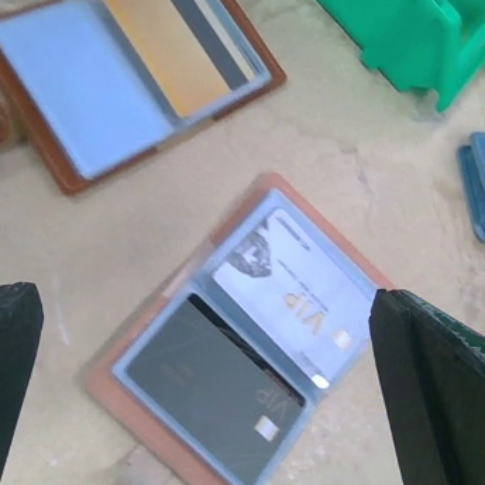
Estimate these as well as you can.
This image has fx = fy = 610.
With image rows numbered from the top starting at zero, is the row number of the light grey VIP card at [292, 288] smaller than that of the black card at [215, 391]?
Yes.
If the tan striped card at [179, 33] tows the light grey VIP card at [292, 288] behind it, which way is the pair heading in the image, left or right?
Left.
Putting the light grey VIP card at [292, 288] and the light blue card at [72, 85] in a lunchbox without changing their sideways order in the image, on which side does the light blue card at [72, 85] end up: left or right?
Left.
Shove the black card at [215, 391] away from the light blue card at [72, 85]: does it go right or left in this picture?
Right.
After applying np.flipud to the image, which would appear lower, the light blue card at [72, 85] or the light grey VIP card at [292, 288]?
The light blue card.
